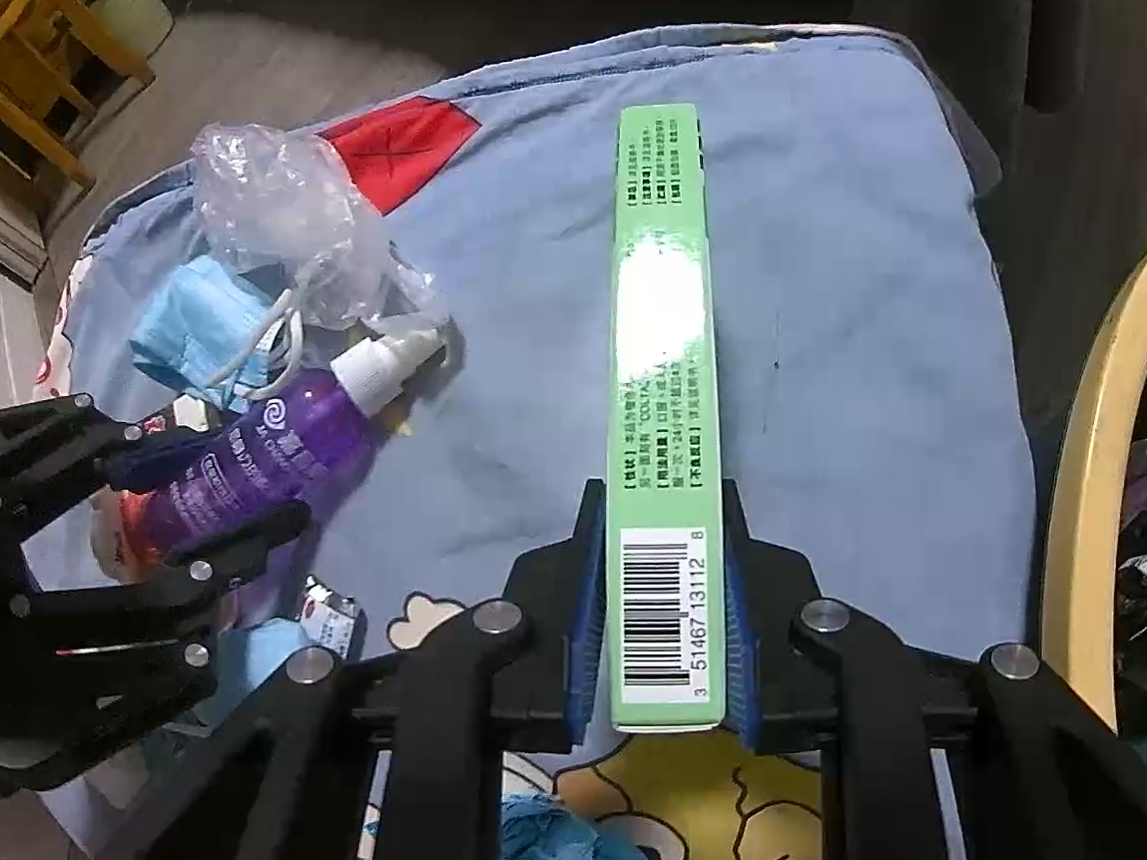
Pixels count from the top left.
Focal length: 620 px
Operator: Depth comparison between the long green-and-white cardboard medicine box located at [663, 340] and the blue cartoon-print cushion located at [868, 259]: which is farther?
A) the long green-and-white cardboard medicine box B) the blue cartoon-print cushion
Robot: B
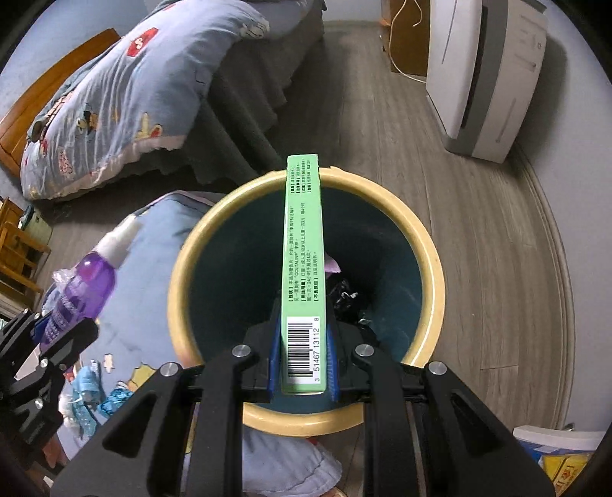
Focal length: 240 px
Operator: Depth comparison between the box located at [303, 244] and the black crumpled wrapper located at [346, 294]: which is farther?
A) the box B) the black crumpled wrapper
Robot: B
